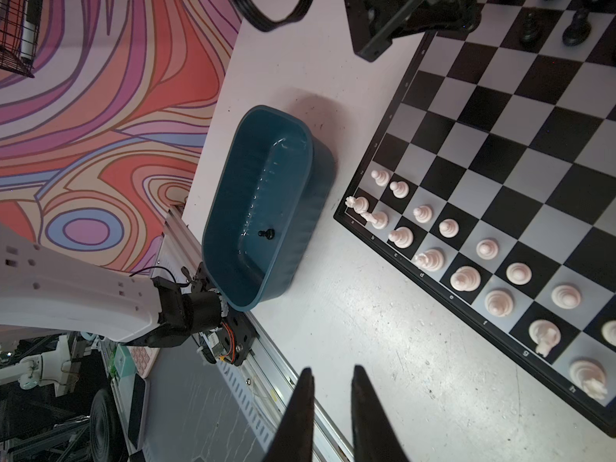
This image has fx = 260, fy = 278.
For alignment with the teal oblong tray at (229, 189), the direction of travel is left.
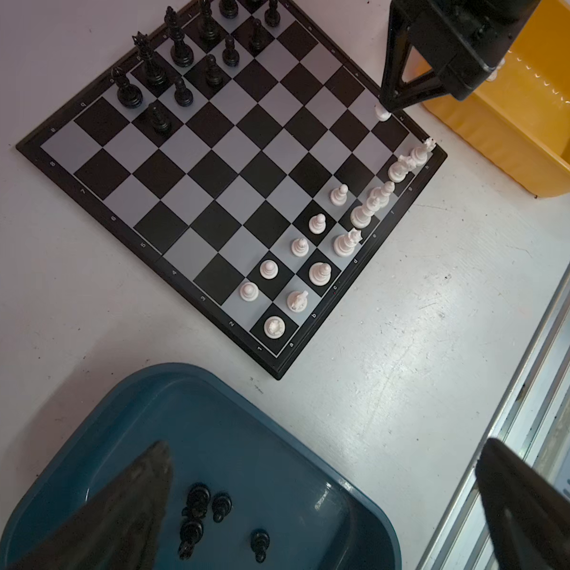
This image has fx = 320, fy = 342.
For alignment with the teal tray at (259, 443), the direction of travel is left.
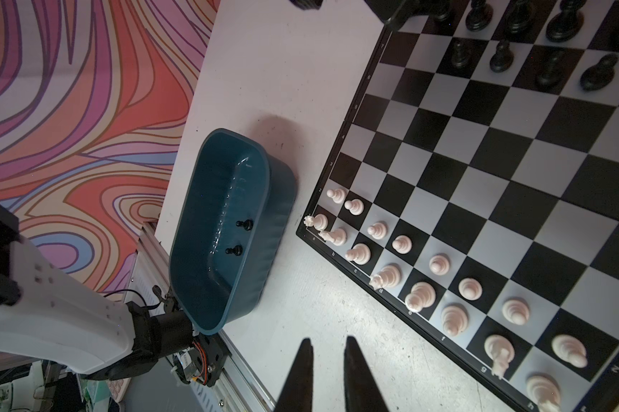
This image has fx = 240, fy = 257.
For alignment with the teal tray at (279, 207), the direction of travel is left.
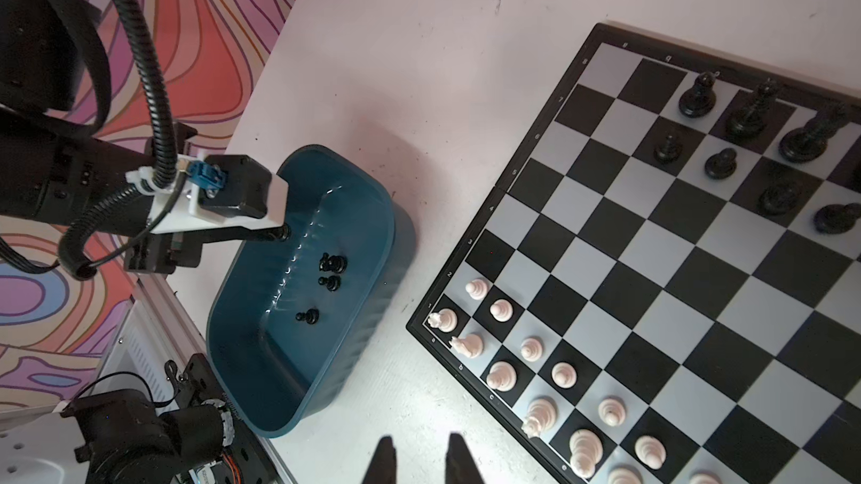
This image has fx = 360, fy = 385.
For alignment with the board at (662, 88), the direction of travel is right.
